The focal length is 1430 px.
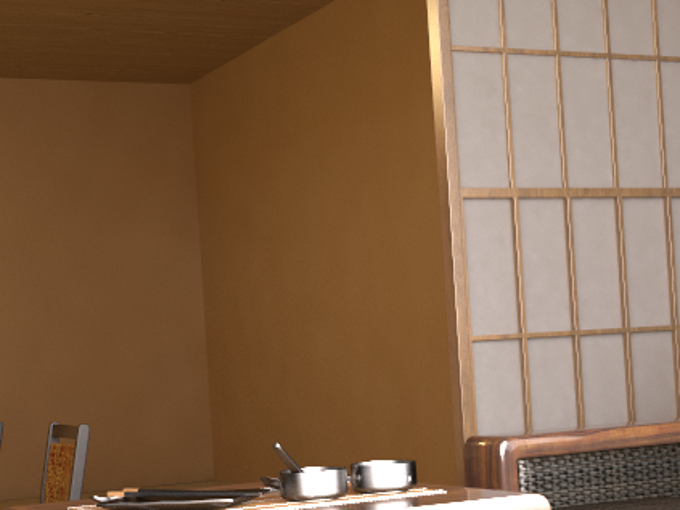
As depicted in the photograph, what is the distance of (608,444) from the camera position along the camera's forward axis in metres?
2.49

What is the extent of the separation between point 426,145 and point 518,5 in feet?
8.21

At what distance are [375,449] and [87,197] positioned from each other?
9.05 feet

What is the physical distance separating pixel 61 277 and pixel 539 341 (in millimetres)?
5213

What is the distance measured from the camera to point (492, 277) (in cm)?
344

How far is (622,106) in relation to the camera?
428 cm

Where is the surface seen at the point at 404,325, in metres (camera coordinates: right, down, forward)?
(0.30, 0.33, 6.70)

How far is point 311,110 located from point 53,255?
202 centimetres

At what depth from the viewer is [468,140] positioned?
3891 mm

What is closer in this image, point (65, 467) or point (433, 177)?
point (65, 467)

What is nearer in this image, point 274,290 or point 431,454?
point 431,454

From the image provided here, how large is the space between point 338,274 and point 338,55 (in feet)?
3.60

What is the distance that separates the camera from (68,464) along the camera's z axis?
424cm

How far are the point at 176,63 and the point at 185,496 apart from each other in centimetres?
686

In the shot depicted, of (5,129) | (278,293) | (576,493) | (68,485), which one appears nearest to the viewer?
(576,493)

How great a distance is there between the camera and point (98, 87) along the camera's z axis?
8.81 metres

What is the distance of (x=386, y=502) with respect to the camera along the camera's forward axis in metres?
1.66

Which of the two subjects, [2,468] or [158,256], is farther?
[158,256]

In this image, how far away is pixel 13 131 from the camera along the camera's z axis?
854cm

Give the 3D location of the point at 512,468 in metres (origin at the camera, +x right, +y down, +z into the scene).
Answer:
(0.29, 0.36, 2.39)

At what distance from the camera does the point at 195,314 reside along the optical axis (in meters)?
8.95

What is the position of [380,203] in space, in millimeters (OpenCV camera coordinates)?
(192, -244, 6888)

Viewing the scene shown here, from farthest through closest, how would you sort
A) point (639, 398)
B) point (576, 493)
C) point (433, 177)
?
point (433, 177) > point (639, 398) > point (576, 493)
